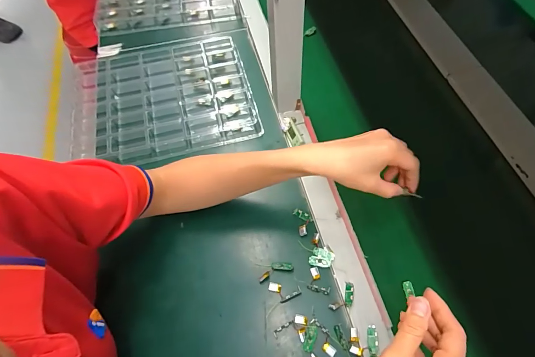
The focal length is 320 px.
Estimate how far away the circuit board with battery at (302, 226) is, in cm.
45.2
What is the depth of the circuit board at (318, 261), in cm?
42.2
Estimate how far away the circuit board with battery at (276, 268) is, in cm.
41.6
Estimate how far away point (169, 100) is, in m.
0.547
